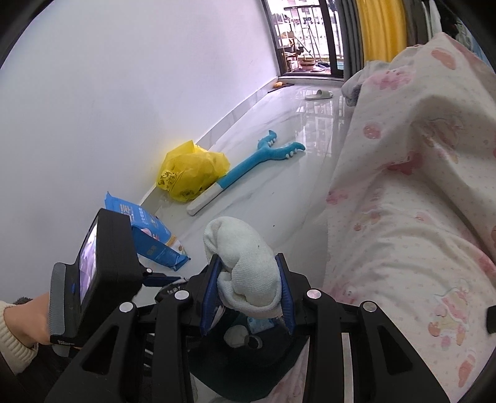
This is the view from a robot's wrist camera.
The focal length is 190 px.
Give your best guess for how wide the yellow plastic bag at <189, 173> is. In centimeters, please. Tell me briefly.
About 28.8 cm across.

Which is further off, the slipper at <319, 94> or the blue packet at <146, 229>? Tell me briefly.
It would be the slipper.

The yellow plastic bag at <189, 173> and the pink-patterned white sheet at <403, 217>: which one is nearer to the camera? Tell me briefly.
The pink-patterned white sheet, by the look of it.

